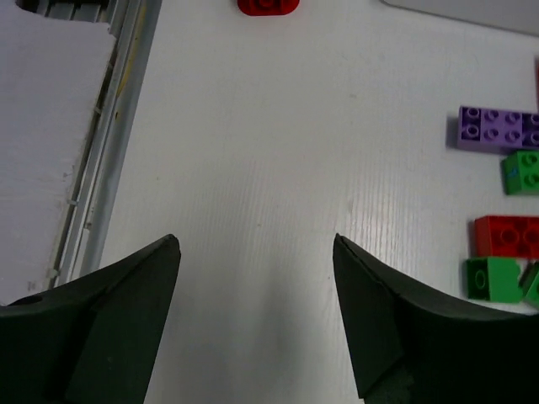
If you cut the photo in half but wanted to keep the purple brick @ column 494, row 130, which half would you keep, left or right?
right

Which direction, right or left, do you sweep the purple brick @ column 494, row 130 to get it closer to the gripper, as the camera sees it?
left

